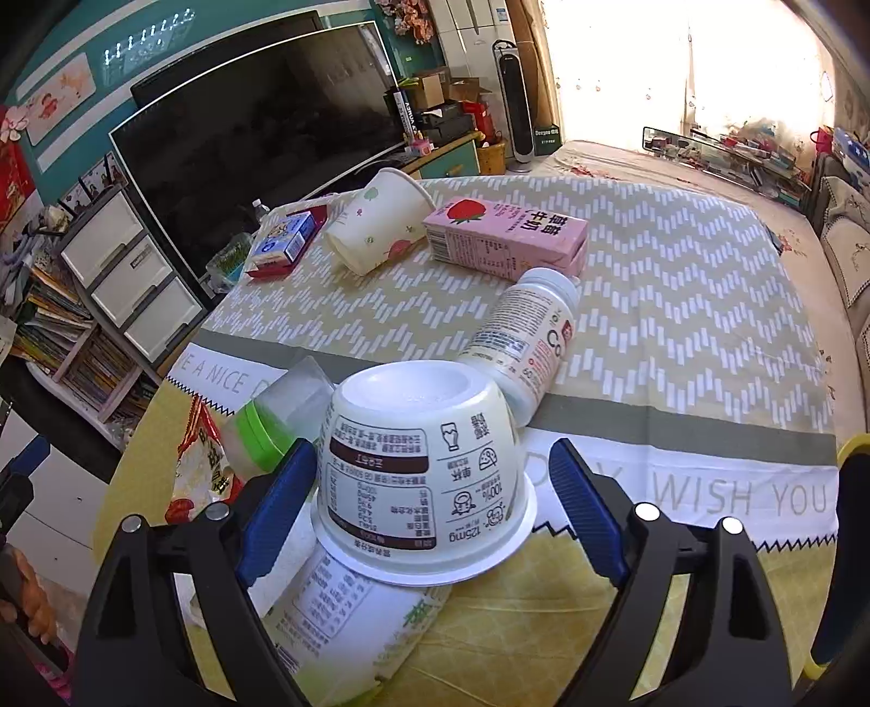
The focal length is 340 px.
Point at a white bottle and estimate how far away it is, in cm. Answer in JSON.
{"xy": [522, 336], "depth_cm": 15.2}
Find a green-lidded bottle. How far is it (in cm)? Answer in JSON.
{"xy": [278, 419], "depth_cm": 15.4}
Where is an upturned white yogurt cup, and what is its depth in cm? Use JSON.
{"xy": [424, 462], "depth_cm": 9.3}
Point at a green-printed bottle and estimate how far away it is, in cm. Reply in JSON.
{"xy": [347, 614], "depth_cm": 8.6}
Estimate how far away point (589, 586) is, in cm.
11.0
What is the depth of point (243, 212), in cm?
123.7
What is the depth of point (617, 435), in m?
0.152
